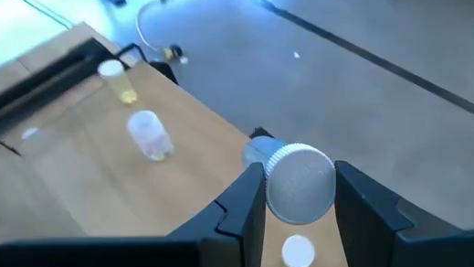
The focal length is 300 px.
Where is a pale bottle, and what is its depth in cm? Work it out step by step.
Location: (296, 178)
Edges: (279, 218), (295, 142)
Apparent span = sqrt((295 - 279)**2 + (218 - 142)**2) = 78 px
Physical span ~ 2.5 cm
Depth = focal length * physical span / apparent span = 300 * 2.5 / 78 = 9.6 cm
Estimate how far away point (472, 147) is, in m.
1.439
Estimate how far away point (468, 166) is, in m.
1.377
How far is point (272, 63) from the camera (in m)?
1.776
